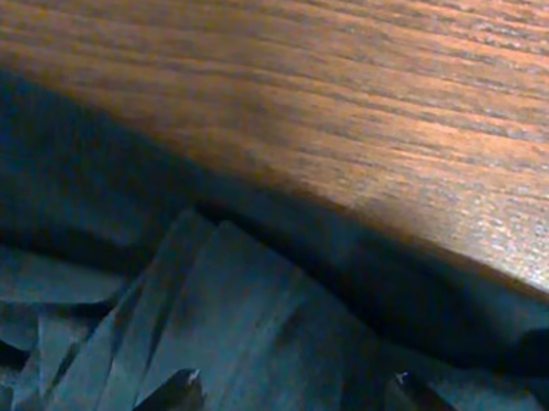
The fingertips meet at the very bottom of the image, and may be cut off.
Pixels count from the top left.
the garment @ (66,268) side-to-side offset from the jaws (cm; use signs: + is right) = -6.1
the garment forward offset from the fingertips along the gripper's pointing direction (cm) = 3.6
